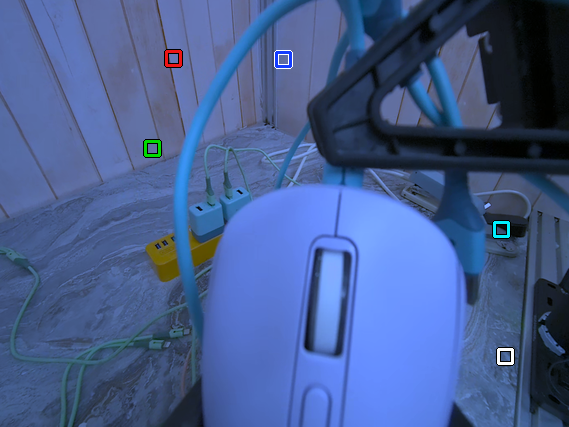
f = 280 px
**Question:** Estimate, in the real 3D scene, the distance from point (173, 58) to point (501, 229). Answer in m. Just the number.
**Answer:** 0.696

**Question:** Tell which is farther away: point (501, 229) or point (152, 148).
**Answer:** point (152, 148)

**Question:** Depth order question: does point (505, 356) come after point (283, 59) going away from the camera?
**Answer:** no

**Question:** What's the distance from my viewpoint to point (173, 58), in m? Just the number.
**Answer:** 0.612

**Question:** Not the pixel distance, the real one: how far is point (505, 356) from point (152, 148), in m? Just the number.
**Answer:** 0.715

